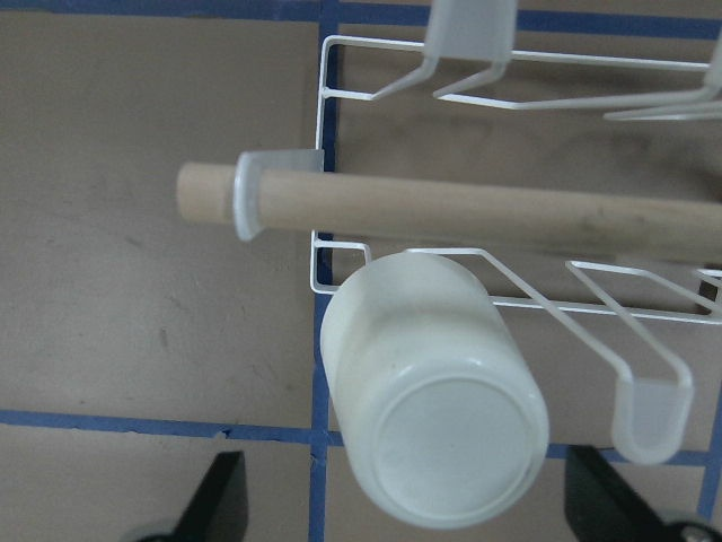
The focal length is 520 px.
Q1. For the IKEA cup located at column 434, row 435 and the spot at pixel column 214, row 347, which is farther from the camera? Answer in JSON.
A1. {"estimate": "spot at pixel column 214, row 347"}

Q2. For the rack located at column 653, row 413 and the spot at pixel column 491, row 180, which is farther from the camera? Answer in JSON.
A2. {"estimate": "spot at pixel column 491, row 180"}

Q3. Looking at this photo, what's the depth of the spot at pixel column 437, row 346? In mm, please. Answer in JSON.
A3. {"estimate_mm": 142}

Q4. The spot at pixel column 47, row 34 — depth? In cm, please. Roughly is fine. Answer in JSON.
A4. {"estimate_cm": 28}

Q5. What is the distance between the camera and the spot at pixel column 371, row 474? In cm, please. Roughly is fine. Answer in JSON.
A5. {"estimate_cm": 14}

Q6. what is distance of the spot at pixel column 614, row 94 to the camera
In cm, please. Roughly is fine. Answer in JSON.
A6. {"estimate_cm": 27}

